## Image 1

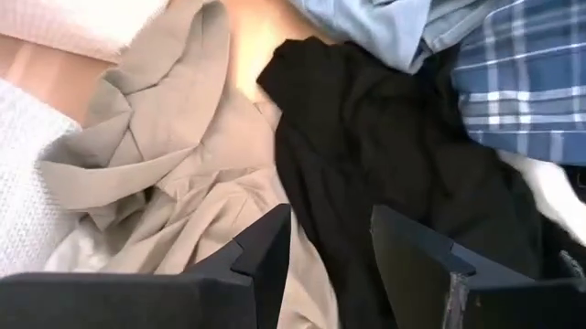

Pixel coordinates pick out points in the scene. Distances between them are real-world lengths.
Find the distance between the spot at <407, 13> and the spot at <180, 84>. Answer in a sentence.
Going straight from the spot at <407, 13> to the spot at <180, 84> covers 20.8 cm.

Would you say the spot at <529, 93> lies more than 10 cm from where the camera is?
yes

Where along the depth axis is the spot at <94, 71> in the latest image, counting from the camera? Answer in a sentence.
The photo places the spot at <94, 71> in the latest image at a depth of 30.1 cm.

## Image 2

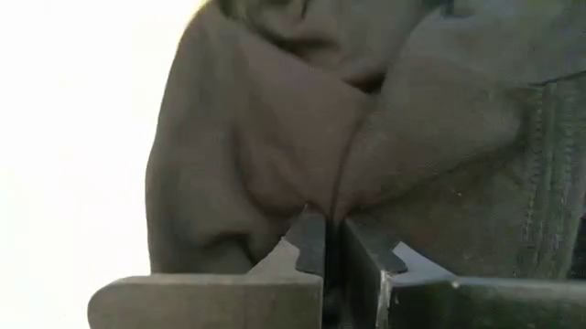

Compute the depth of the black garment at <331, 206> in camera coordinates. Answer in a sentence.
The distance between the lens and the black garment at <331, 206> is 9.6 cm.

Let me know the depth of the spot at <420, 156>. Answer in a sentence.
From the viewpoint of this photo, the spot at <420, 156> is 9.0 cm away.

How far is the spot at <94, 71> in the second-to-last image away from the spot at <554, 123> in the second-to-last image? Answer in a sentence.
From the spot at <94, 71> in the second-to-last image to the spot at <554, 123> in the second-to-last image it is 40.1 cm.

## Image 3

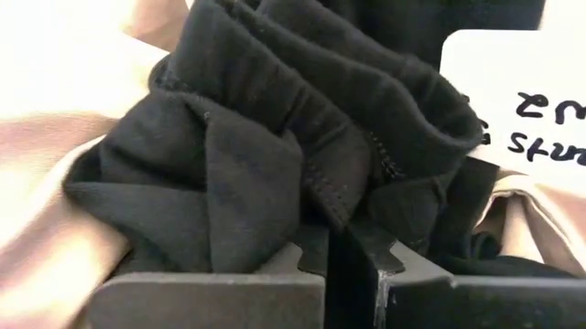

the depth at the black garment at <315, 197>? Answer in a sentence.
The photo places the black garment at <315, 197> at a depth of 8.7 cm.

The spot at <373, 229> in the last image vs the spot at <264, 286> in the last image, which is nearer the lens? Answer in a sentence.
Looking at the spot at <373, 229> in the last image and the spot at <264, 286> in the last image, what sits nearer the lens is the spot at <264, 286> in the last image.

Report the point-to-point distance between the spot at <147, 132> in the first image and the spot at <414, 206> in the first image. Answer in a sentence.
The real-world distance between the spot at <147, 132> in the first image and the spot at <414, 206> in the first image is approximately 23.0 cm.

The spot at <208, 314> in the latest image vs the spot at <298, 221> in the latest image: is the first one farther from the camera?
no

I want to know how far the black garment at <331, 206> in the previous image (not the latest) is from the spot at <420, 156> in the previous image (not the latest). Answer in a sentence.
The direct distance between the black garment at <331, 206> in the previous image (not the latest) and the spot at <420, 156> in the previous image (not the latest) works out to 3.1 cm.

